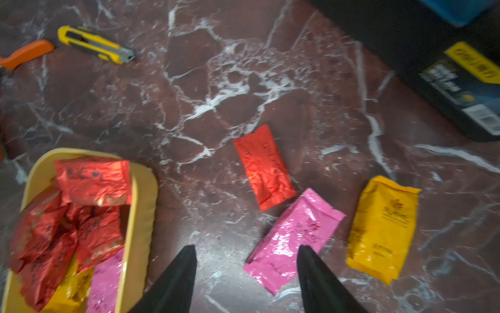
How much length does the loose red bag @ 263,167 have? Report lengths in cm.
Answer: 10.2 centimetres
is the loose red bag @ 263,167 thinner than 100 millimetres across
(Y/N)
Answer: Y
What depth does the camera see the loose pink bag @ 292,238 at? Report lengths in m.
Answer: 0.214 metres
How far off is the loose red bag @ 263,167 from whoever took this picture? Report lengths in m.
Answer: 0.237 metres
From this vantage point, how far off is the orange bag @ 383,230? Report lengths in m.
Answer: 0.205 metres
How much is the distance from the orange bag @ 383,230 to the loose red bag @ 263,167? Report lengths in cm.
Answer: 15.5 centimetres
